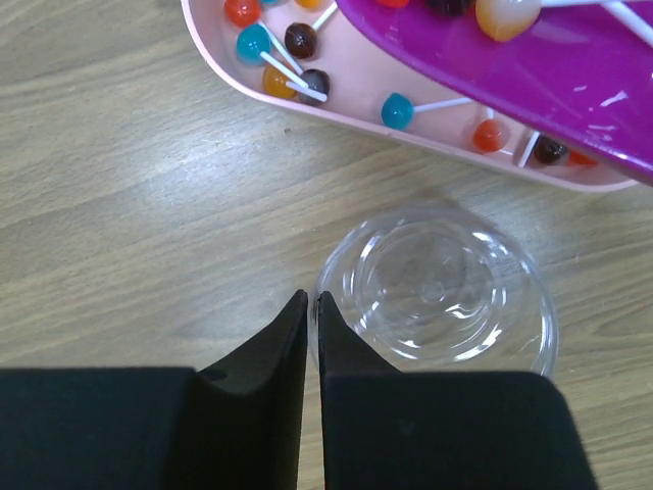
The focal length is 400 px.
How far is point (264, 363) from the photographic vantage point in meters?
0.082

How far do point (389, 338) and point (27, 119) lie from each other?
20.6 cm

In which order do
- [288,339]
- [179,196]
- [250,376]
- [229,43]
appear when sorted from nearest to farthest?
[250,376] → [288,339] → [229,43] → [179,196]

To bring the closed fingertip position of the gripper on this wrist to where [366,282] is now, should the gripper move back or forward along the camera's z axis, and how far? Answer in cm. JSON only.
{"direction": "forward", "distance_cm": 5.4}

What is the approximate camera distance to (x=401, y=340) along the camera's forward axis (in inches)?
8.33

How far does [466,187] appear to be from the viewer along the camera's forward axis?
19.0cm

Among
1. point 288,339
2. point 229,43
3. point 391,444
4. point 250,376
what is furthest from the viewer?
point 229,43

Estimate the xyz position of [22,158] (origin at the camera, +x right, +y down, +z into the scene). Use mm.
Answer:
(-148, -44, 191)

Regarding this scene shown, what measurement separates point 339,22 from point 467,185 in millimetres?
92

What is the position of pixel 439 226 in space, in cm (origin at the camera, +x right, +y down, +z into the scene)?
(5.4, -1.2, 19.5)

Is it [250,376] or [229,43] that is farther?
[229,43]

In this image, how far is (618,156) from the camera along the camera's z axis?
7.7 centimetres

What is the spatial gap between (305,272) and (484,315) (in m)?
0.095

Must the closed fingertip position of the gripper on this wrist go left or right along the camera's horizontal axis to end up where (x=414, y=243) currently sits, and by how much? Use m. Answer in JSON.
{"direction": "right", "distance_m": 0.049}

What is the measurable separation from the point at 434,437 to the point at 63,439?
1.14 inches

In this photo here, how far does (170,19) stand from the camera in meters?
0.174

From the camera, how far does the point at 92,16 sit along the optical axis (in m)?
0.175

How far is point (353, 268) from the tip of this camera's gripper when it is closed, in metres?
0.057

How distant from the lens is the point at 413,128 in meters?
0.183

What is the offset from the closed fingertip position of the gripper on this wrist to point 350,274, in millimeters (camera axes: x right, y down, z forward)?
(17, -6, 54)

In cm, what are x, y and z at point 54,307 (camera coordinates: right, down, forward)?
(-14.6, 3.1, 21.0)

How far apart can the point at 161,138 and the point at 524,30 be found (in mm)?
157

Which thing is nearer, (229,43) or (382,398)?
(382,398)

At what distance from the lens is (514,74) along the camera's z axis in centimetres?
8.7

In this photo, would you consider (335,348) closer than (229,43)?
Yes

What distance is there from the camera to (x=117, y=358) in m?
0.217

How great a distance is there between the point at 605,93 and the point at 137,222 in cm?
19.2
